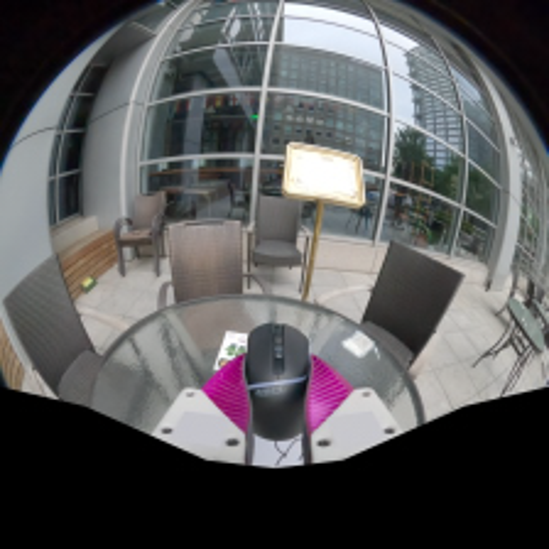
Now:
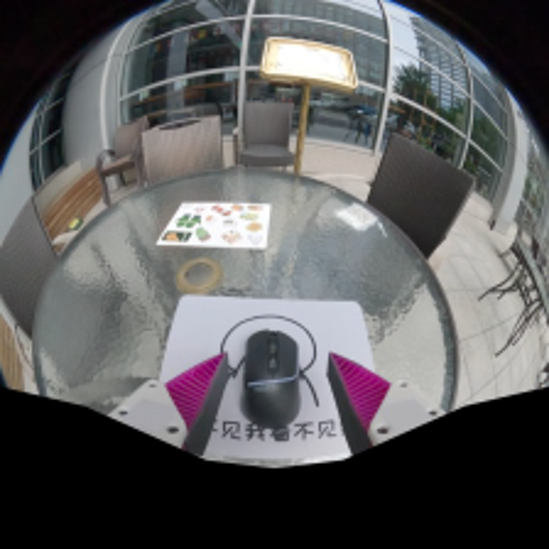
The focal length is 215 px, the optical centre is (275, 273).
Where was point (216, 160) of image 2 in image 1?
[236, 265]
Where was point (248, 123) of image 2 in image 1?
[261, 218]
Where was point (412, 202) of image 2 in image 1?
[407, 304]
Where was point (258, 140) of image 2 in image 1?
[269, 236]
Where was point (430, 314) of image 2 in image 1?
[405, 410]
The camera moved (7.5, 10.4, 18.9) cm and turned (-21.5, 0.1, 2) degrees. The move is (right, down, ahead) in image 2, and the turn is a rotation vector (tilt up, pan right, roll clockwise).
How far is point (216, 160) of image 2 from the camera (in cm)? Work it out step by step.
In image 1: (236, 265)
Lens distortion: too large to triangulate
Depth by eye ≈ 112.5 cm
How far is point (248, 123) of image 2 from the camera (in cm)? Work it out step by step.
In image 1: (261, 218)
Lens distortion: too large to triangulate
Depth by eye ≈ 186.4 cm
